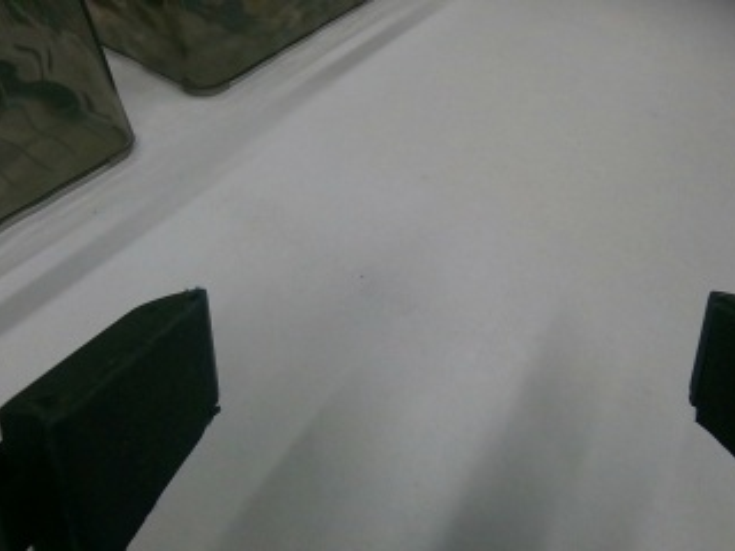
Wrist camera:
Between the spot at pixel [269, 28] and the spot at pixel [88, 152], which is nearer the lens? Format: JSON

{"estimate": "spot at pixel [88, 152]"}

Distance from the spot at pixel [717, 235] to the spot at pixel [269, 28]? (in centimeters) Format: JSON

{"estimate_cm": 19.5}

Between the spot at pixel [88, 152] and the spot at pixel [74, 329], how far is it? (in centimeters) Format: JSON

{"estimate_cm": 6.2}

